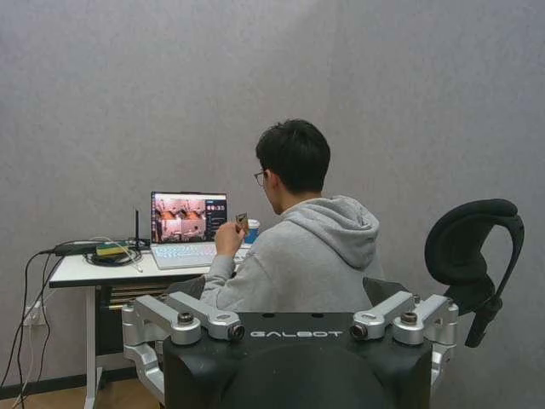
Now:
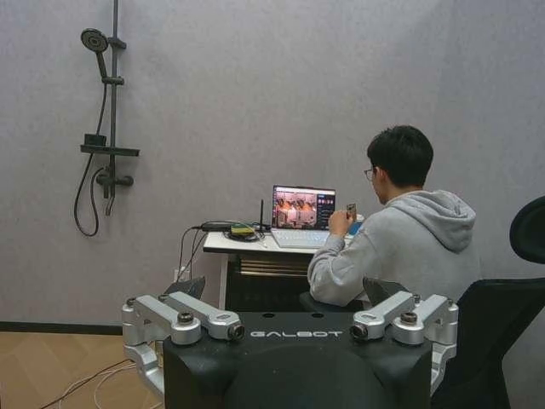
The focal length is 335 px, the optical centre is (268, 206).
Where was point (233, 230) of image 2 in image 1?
[99, 252]
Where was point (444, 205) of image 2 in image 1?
[345, 215]
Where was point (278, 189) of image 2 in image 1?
[157, 196]
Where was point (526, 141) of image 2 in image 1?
[414, 138]
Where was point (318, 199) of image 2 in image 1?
[207, 206]
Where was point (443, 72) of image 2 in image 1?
[332, 66]
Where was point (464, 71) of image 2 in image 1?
[352, 66]
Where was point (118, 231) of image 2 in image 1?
out of view
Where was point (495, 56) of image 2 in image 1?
[380, 52]
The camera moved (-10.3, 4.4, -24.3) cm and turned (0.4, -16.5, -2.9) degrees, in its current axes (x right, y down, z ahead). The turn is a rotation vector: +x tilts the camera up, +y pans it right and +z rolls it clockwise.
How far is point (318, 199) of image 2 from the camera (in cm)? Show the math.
Match in image 1: (207, 206)
Lens distortion: small
With the camera's turn undone = (207, 206) rotated by (-0.4, 16.5, 2.9) degrees = (304, 208)
Parallax in x = 304 - 318 = -14 px
Pixels from centre = 304 - 268 = 36 px
Depth = (focal length · move right - pixels from centre · move ahead) / parallax = (335 · (-10.3) - 36 · (-24.3)) / (-14) = (-3450.5 - (-874.8)) / (-14) = -2575.7 / (-14) = 184.0 cm
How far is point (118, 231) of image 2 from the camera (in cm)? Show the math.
Match in image 1: out of view, so can't triangulate
Depth by eye ≈ 195.4 cm
